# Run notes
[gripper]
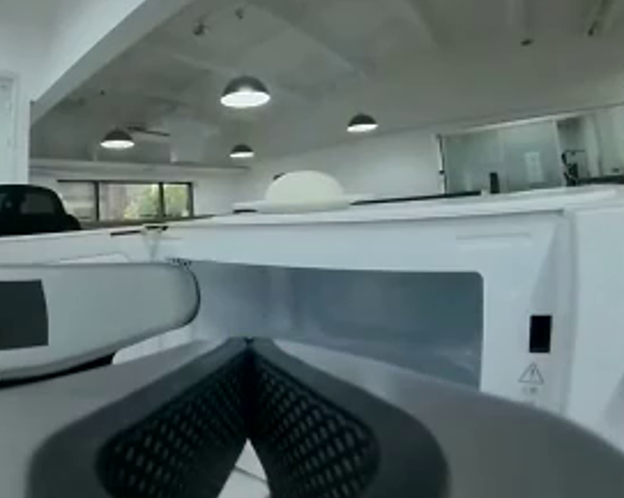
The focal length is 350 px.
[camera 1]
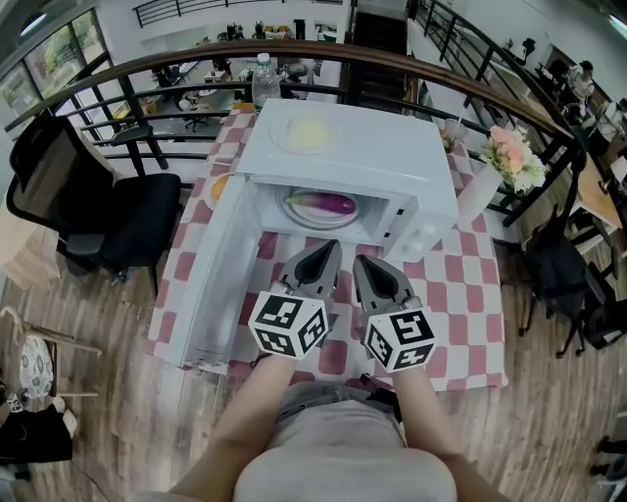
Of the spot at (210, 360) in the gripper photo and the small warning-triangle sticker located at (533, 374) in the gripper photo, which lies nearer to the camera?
the spot at (210, 360) in the gripper photo
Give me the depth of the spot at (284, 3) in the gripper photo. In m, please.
3.0 meters
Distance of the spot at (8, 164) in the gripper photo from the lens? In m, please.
2.2 meters
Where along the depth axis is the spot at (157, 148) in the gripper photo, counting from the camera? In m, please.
4.9 meters
